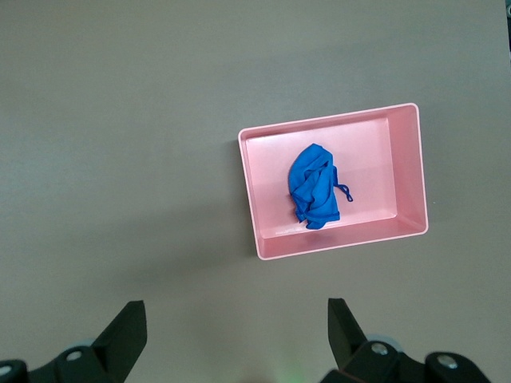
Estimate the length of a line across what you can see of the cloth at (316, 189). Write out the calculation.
Real size ≈ 14.8 cm
Edge pixels: (299, 154), (331, 220)
Size in pixels = sqrt((331 - 299)^2 + (220 - 154)^2) = 73 px
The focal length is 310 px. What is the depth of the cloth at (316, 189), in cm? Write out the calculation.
Depth = focal length * real size / size in pixels = 310 * 14.8 / 73 = 62.8 cm
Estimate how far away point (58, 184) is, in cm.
63.0
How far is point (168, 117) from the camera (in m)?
0.614
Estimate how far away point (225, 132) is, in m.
0.622
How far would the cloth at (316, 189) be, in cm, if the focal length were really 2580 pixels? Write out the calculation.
Depth = focal length * real size / size in pixels = 2580 * 14.8 / 73 = 523.1 cm
